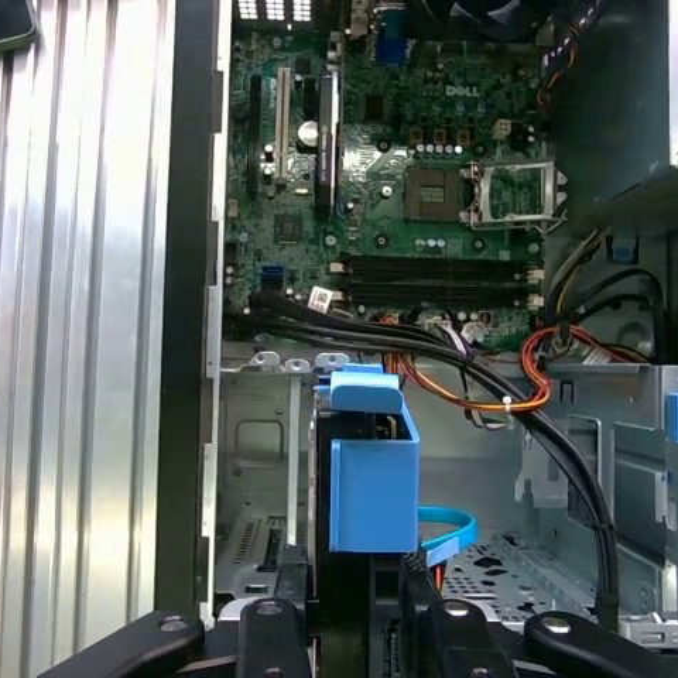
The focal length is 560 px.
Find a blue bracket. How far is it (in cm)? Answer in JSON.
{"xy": [373, 512], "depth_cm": 12.6}
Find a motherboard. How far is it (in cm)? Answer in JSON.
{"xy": [393, 191], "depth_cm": 43.0}
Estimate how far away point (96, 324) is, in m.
0.434
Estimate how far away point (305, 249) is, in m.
0.424
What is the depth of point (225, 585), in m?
0.287
